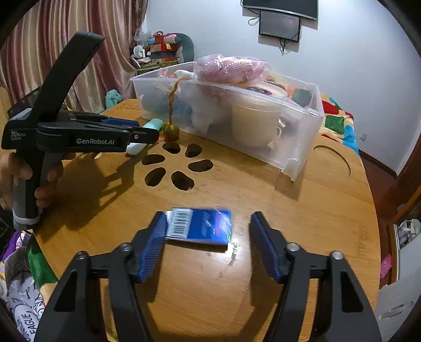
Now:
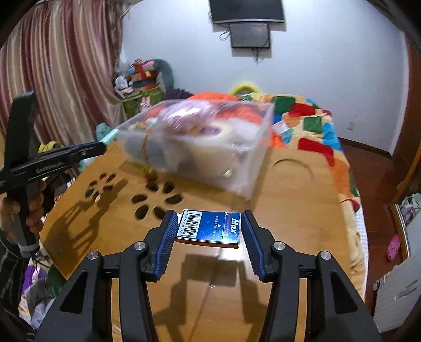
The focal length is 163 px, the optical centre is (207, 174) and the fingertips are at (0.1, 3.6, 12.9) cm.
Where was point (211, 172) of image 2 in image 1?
[252, 139]
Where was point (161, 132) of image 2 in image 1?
[199, 79]
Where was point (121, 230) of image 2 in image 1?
[124, 198]
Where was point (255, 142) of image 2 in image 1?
[317, 109]
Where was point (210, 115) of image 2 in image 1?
[264, 72]
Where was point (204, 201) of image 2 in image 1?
[239, 173]
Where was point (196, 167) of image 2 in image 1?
[233, 130]
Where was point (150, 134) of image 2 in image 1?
[182, 80]
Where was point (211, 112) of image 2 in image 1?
[265, 69]
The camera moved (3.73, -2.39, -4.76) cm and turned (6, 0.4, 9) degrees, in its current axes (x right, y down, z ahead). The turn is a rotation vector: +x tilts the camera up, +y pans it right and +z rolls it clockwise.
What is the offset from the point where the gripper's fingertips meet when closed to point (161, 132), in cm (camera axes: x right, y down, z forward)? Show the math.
Same point in image 1: (199, 79)
Lens distortion: too large to triangulate
Depth by eye: about 20.2 cm
Right of the camera: about -6.0 cm
Down from the camera: about -5.5 cm
Offset = (right, down, depth) - fingertips = (-6.0, -5.5, 20.2) - (0.1, 3.6, 12.9) = (-6.1, -9.1, 7.3) cm
Between the fingers? no
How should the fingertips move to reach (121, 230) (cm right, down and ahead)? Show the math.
Same point in image 1: (124, 198)
Lens distortion: too large to triangulate
Depth by eye: about 18.4 cm
Right of the camera: about -11.3 cm
Down from the camera: about 7.4 cm
Offset = (right, down, depth) - fingertips = (-11.3, 7.4, 18.4) - (0.1, 3.6, 12.9) = (-11.4, 3.8, 5.5) cm
Between the fingers? no
